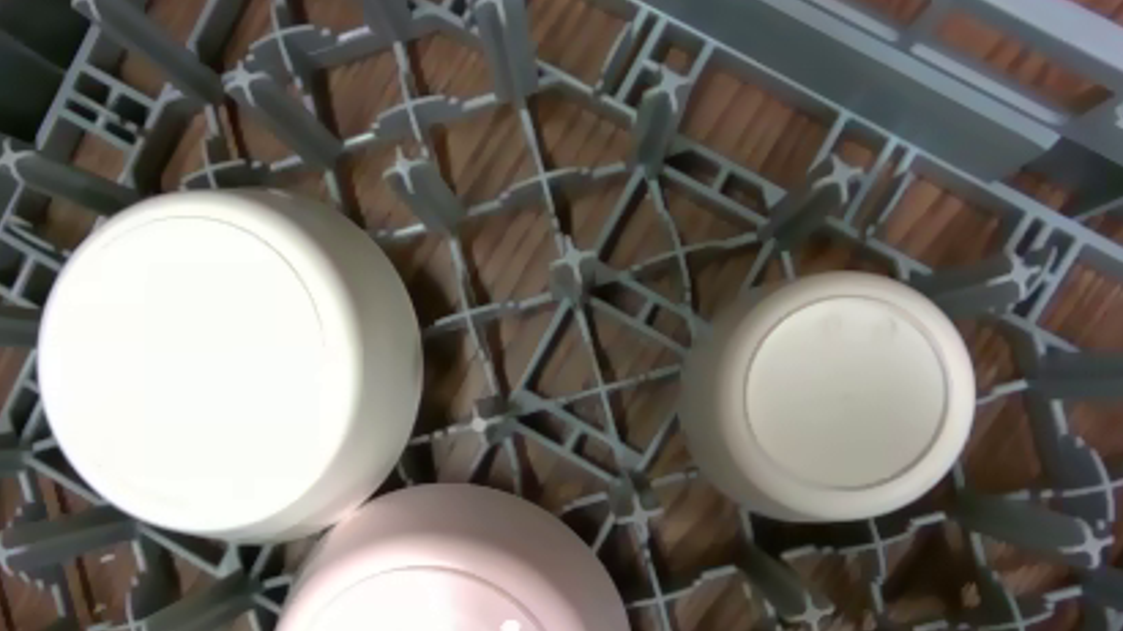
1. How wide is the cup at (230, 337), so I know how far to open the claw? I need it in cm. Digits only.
11.2
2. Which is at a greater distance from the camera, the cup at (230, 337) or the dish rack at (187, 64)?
dish rack
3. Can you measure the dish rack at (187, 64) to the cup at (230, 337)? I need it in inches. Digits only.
4.8
